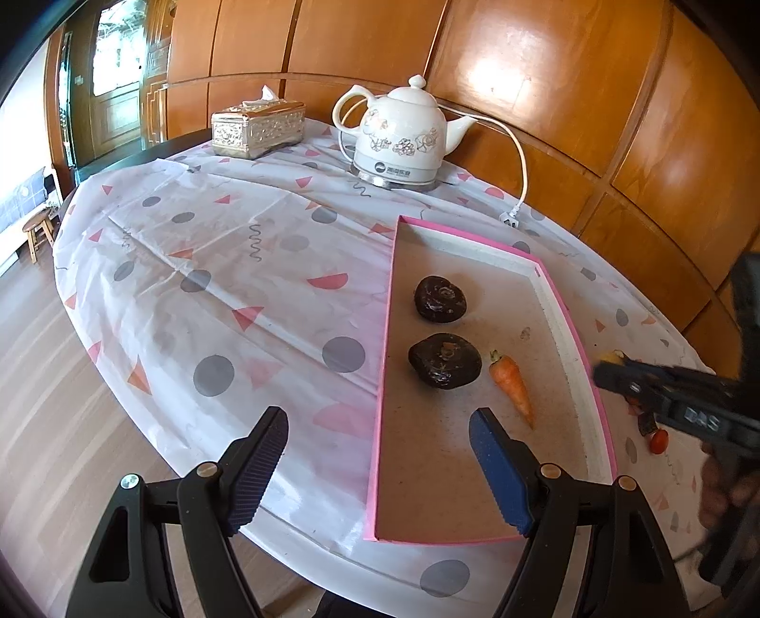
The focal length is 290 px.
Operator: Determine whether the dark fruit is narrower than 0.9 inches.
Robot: Nope.
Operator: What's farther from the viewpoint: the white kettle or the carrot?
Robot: The white kettle.
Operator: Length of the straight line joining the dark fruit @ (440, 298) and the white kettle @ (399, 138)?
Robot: 11.5 inches.
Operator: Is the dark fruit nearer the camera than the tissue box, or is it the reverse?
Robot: The dark fruit.
